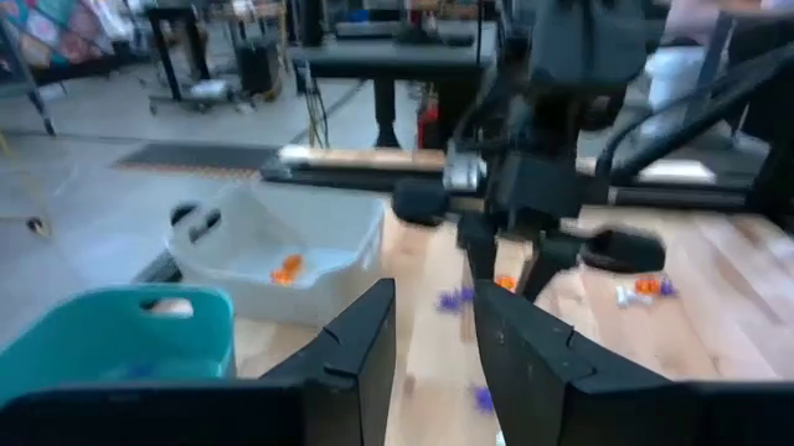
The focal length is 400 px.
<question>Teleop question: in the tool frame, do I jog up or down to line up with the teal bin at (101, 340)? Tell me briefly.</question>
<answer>The gripper should go down.</answer>
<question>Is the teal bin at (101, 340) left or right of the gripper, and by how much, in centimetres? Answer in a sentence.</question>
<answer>The left-right offset of the teal bin at (101, 340) with respect to the end effector is 25.9 centimetres left.</answer>
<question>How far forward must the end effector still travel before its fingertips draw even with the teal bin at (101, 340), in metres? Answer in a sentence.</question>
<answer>The fingertips would draw even with the teal bin at (101, 340) after a forward move of 0.180 metres.</answer>
